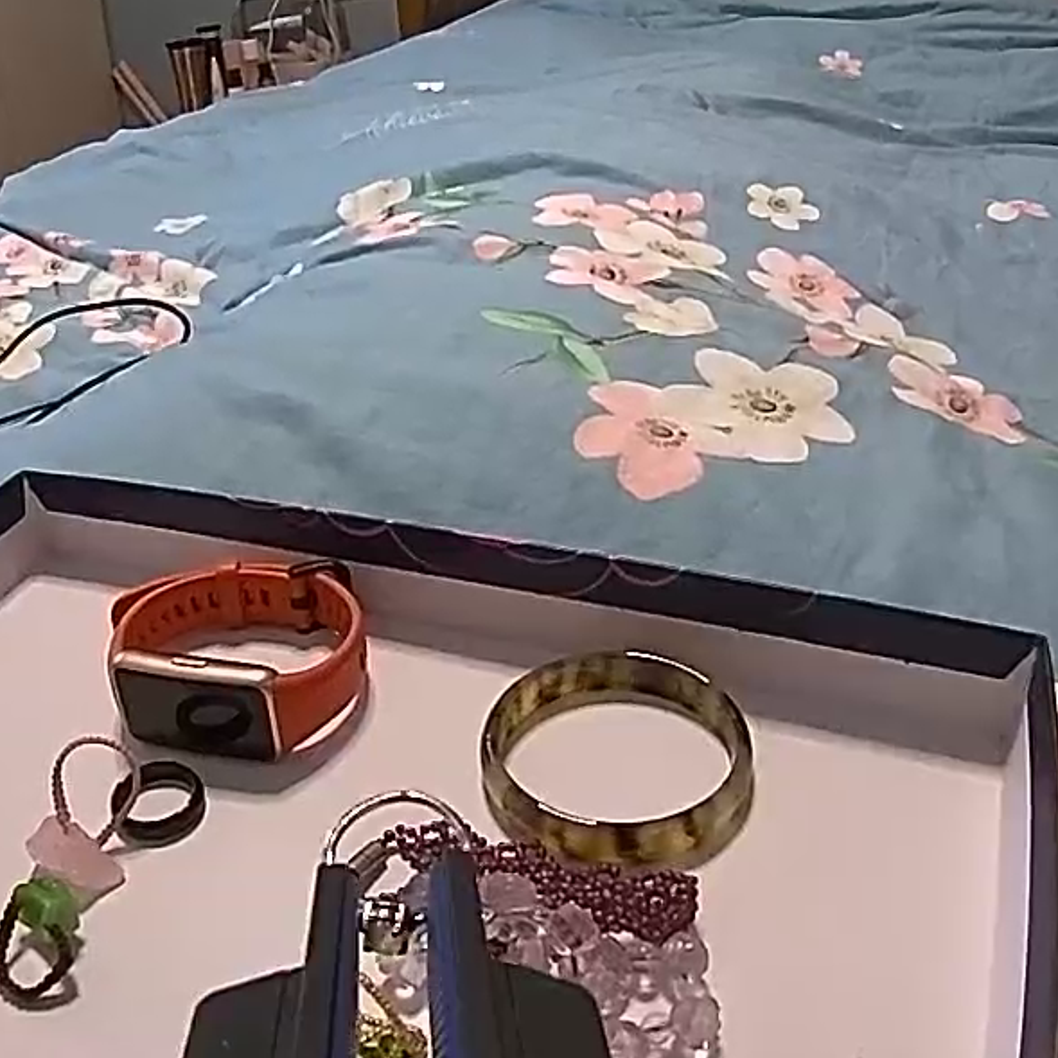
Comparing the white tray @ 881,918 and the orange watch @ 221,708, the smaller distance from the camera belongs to the white tray.
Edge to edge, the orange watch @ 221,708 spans 62 millimeters.
